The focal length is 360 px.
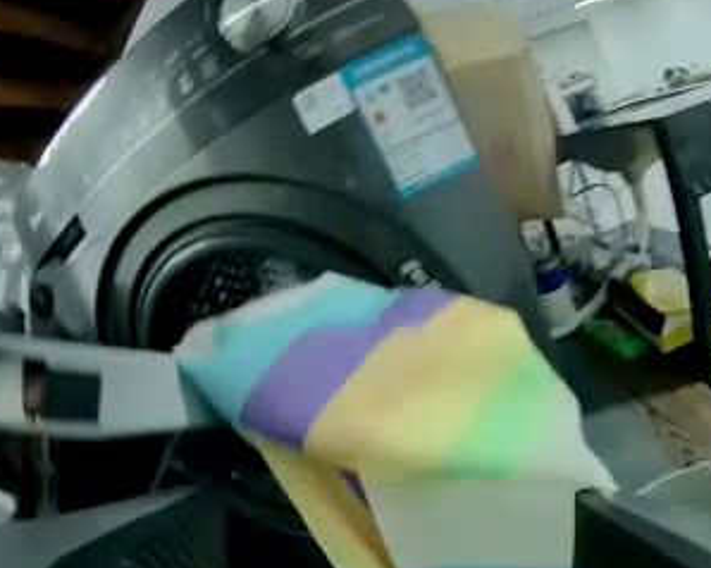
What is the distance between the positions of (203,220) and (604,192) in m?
1.214

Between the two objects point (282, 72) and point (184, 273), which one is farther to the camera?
point (184, 273)

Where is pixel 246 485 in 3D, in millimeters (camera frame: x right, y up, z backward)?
(-159, -279, -458)

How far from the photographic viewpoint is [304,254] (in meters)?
0.316

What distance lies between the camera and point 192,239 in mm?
340

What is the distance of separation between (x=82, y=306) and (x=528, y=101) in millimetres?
938

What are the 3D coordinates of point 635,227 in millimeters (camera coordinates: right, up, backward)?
(796, 177, -854)

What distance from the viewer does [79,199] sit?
34.4 centimetres

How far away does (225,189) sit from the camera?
310mm

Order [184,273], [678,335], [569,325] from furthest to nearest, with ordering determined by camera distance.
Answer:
1. [569,325]
2. [678,335]
3. [184,273]

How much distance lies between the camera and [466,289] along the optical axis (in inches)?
11.14

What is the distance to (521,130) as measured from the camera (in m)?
0.781

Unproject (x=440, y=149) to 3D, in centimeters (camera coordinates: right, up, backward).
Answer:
(6.0, 10.0, -25.4)

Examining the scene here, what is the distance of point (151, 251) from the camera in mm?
353

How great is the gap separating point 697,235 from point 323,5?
649 millimetres

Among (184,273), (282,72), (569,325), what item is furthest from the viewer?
(569,325)

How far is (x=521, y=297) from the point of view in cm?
27.8

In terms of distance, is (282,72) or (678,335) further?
(678,335)

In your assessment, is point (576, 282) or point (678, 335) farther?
point (576, 282)

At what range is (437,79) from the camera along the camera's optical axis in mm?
243

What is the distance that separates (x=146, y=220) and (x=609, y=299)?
39.79 inches

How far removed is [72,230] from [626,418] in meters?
0.951

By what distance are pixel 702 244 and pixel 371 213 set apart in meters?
0.605
